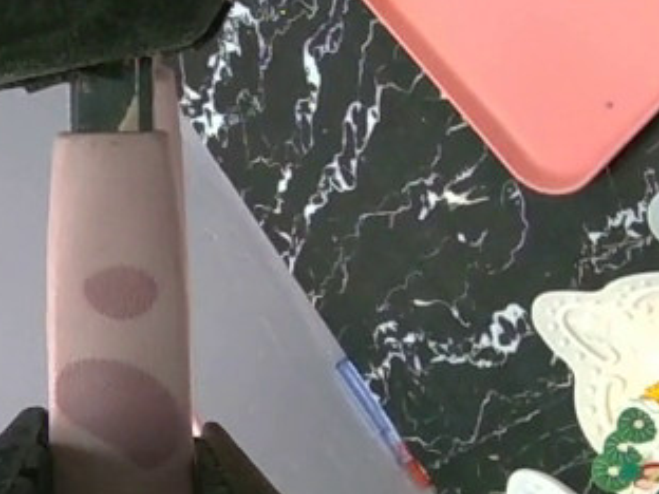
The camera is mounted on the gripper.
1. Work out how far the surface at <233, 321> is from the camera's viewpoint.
around 75.8 cm
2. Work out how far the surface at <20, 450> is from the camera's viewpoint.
around 11.5 cm
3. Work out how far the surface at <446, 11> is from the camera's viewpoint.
around 53.3 cm
